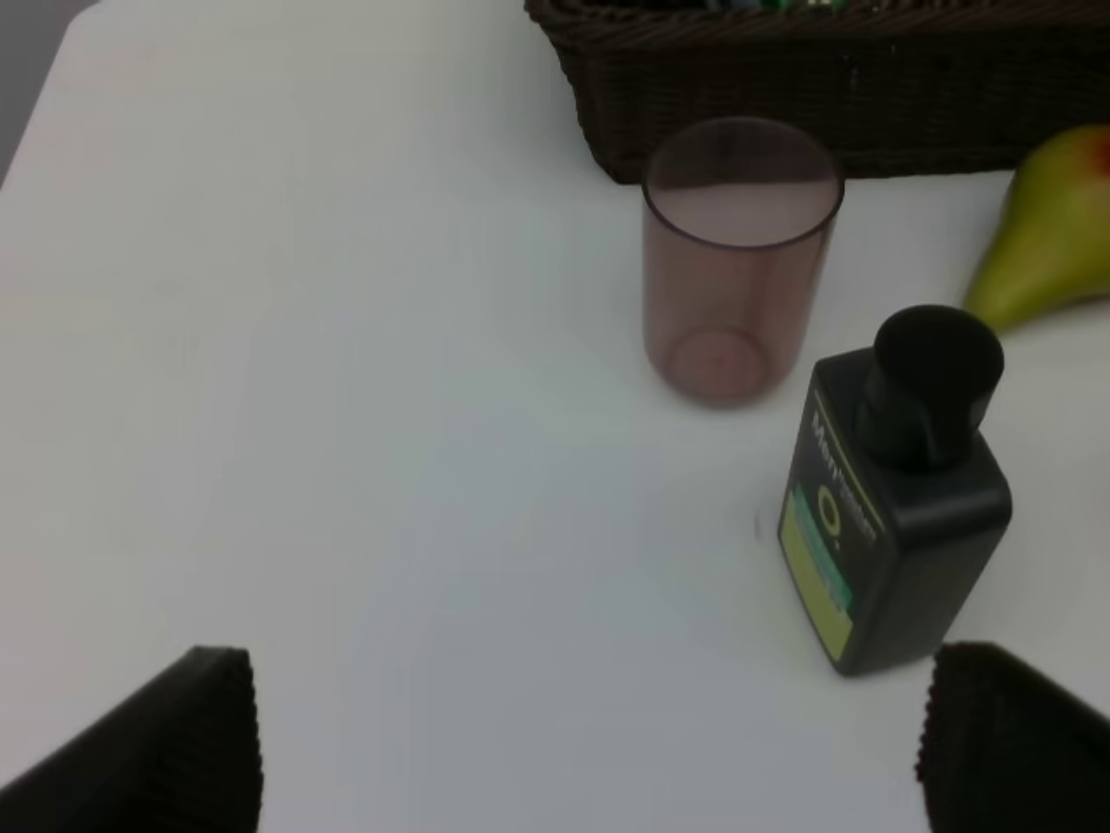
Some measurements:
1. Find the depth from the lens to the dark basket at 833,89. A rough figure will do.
I'd estimate 43 centimeters.
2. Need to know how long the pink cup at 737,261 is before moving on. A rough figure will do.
Somewhere around 10 centimeters.
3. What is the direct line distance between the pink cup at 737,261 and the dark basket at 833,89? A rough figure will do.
Just about 13 centimeters.
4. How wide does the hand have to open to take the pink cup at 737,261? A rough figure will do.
6 centimeters, roughly.
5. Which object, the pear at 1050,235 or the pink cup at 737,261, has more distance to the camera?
It would be the pear.
